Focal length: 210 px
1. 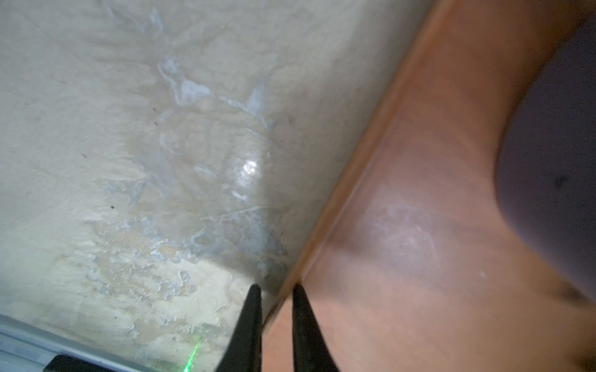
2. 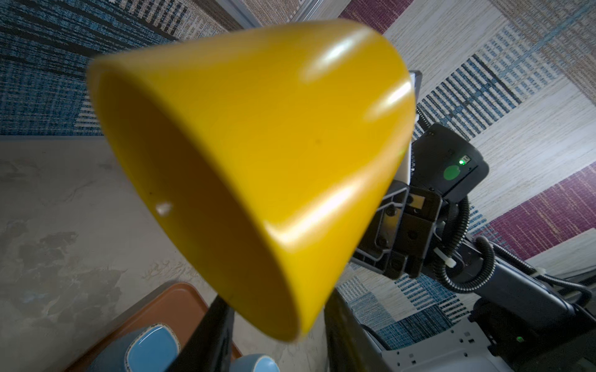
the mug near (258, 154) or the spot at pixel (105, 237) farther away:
The spot at pixel (105, 237).
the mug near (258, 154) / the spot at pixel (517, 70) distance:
77.6 cm.
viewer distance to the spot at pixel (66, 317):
26.4 cm.
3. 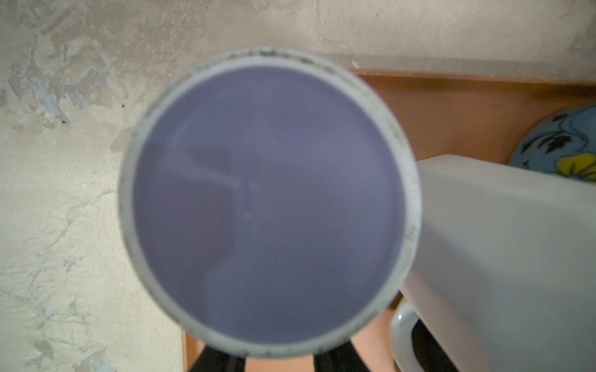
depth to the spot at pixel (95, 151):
14.2 cm.
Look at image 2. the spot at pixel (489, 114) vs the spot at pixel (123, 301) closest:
The spot at pixel (123, 301).
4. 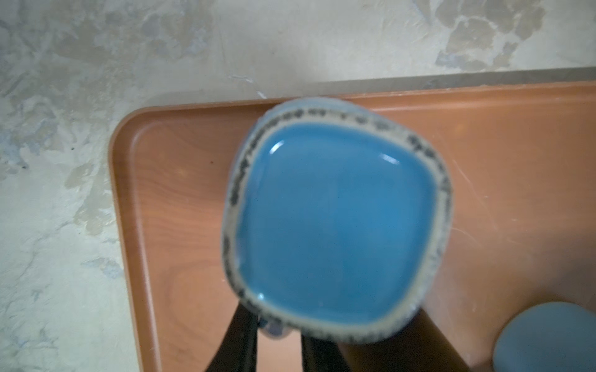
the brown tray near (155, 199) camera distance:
15.8 cm.
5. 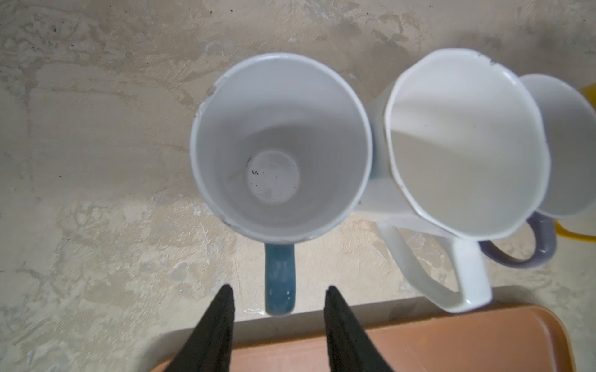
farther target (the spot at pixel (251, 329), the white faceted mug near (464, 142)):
The spot at pixel (251, 329).
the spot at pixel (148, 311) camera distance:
17.0 cm.
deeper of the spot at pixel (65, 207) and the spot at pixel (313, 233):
The spot at pixel (65, 207).
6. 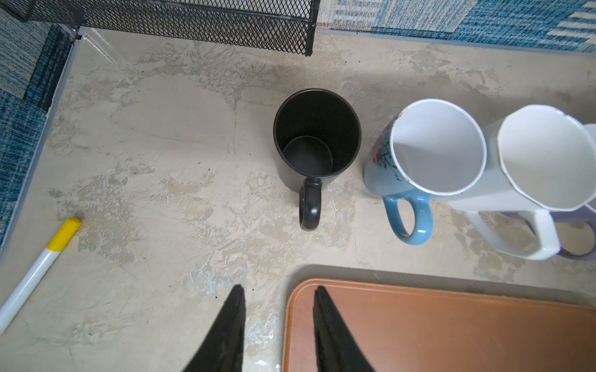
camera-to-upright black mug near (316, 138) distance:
28.1 cm.
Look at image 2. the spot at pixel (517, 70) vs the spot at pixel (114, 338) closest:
The spot at pixel (114, 338).
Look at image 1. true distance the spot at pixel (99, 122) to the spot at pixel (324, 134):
8.2 cm.
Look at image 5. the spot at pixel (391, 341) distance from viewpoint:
18.4 cm.
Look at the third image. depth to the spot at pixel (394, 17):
12.0 cm.
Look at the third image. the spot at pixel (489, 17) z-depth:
11.8 cm.
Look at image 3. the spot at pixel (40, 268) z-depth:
16.2 cm.
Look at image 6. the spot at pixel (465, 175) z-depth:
17.9 cm.
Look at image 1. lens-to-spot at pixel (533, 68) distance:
5.5 cm.
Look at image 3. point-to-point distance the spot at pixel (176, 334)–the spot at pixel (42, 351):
12.1 cm.
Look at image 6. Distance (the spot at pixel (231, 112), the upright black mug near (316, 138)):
12.4 cm.
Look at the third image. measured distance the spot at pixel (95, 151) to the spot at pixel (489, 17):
25.5 cm.
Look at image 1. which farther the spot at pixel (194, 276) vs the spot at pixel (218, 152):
The spot at pixel (194, 276).
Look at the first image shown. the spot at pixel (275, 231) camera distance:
8.7 cm.
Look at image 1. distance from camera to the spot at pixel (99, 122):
7.7 cm.
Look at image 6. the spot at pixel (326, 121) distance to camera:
23.7 cm.
